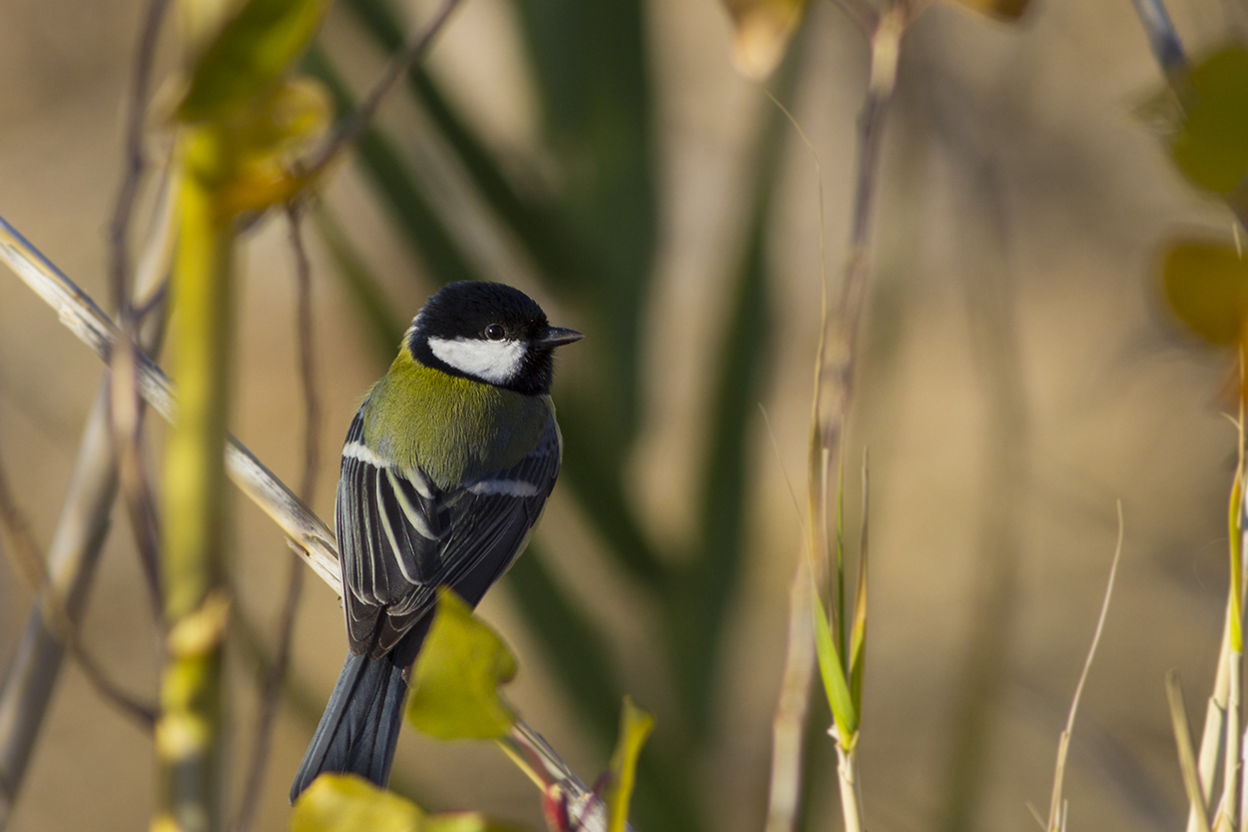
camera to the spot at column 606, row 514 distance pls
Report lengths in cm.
35.3 cm.
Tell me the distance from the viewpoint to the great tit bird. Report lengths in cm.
39.4 cm.
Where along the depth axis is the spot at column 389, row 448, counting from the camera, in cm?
40.3 cm.
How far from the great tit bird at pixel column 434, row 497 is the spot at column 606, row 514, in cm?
5.9 cm.
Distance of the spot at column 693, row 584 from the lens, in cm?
36.0 cm.
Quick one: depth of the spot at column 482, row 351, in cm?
43.2 cm.
